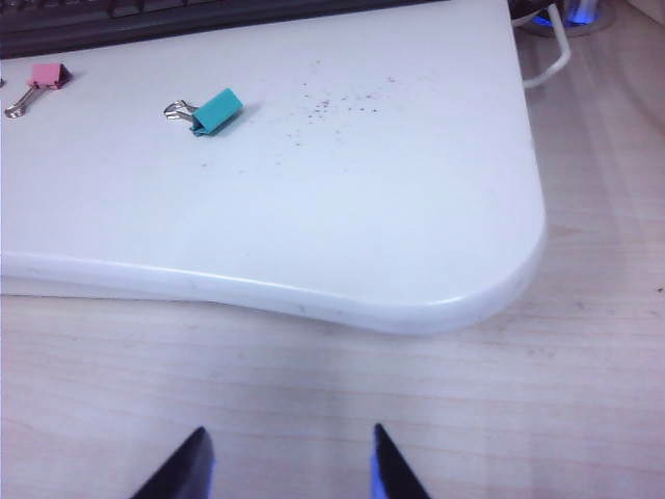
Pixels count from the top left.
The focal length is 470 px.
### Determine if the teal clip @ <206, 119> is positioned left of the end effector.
Yes

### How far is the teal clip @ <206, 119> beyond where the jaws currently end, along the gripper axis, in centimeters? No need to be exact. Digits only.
17

